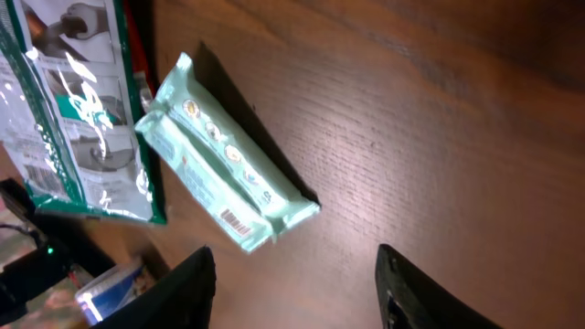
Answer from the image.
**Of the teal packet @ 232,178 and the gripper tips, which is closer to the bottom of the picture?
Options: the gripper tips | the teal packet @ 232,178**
the gripper tips

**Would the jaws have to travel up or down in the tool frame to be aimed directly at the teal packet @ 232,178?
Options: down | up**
down

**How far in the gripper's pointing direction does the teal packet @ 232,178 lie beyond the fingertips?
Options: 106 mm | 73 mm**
106 mm

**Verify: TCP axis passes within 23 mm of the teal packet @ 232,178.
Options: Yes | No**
No

